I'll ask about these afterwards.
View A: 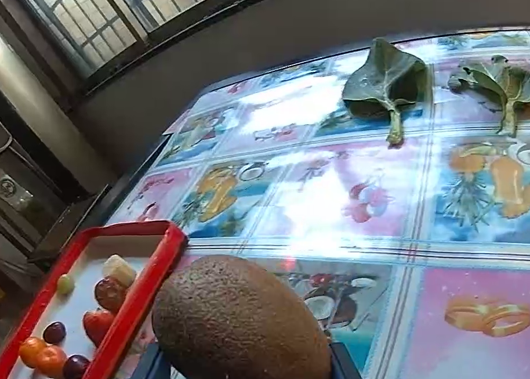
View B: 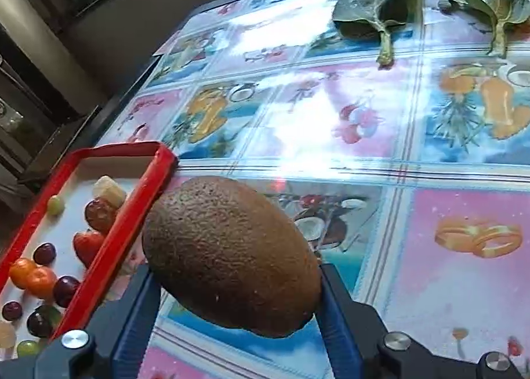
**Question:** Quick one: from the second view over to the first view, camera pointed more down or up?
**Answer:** Up

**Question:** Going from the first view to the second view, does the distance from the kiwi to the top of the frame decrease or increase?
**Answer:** Decrease

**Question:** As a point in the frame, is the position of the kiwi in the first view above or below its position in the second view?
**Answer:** Below

